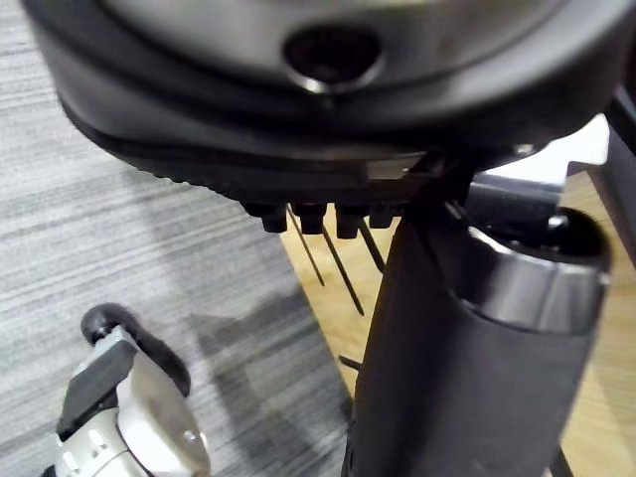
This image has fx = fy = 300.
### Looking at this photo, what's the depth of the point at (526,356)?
50 millimetres

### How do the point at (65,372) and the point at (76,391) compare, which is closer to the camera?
The point at (76,391)

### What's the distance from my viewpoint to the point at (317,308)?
592 millimetres

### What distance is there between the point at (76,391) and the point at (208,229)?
321 millimetres

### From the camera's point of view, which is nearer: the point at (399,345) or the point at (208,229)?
The point at (399,345)

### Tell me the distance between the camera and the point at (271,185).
68 millimetres

